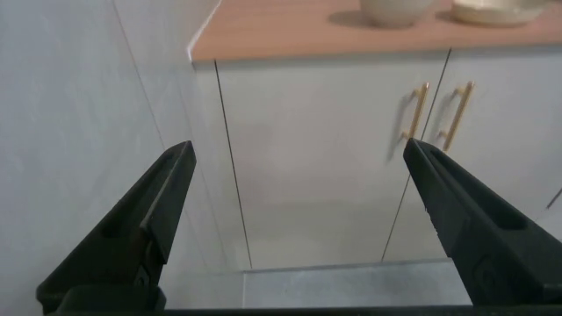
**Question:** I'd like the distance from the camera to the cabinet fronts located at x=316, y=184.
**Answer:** approx. 25.4 in

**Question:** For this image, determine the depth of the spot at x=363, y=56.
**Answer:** approx. 18.2 in

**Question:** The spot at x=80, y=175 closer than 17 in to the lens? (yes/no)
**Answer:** yes

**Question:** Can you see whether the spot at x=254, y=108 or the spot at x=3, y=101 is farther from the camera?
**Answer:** the spot at x=254, y=108

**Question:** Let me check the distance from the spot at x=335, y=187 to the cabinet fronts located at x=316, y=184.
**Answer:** approx. 1.9 in

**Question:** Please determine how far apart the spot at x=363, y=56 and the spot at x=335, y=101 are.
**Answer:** approx. 3.5 in

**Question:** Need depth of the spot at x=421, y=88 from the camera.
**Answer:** approx. 19.7 in

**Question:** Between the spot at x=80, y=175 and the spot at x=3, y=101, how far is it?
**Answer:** approx. 2.5 in

